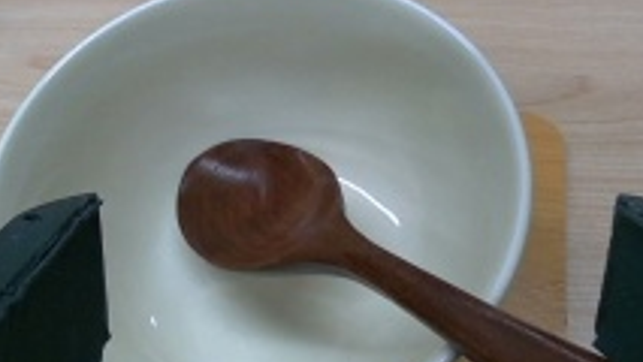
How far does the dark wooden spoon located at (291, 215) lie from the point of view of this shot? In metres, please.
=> 0.162 m
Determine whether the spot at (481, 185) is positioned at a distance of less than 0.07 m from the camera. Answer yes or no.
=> no
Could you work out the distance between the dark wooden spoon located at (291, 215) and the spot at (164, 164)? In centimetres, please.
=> 5.0 cm
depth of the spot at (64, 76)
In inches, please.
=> 6.5 in
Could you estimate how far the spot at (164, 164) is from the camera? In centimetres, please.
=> 19.1 cm
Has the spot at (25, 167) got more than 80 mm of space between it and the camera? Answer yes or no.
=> yes
